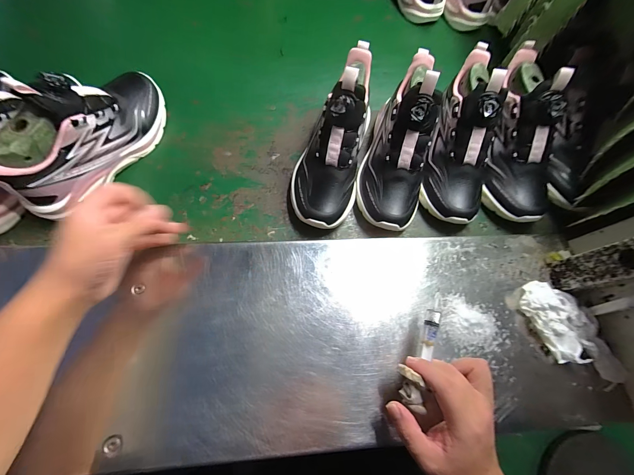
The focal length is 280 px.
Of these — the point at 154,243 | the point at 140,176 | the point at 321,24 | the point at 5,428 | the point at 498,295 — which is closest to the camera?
the point at 5,428

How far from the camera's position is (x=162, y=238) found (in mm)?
326

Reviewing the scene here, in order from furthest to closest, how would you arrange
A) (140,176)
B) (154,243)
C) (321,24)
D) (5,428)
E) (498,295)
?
(321,24) > (140,176) > (498,295) > (154,243) > (5,428)

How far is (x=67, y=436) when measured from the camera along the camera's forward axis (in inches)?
11.79

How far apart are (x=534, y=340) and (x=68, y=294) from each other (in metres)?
0.503

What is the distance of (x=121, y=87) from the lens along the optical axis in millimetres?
396

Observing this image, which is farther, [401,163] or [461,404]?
[401,163]

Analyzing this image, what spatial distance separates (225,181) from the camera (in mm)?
429

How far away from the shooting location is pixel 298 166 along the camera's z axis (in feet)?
1.395

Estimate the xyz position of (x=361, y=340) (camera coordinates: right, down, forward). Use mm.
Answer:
(53, 122, 334)

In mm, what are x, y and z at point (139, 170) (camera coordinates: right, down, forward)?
(-263, -100, 418)

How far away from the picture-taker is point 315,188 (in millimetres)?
386

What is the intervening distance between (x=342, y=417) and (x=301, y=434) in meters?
0.046

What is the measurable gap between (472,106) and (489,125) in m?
0.034

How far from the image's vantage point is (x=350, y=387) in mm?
316

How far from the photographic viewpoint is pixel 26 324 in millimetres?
227

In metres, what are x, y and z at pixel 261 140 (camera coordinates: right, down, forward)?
(-0.092, -0.160, 0.464)

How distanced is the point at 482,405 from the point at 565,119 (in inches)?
16.63

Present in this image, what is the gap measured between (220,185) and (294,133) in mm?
152

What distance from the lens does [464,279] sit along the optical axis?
37.1 centimetres

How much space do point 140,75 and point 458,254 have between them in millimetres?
527

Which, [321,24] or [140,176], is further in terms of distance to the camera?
[321,24]
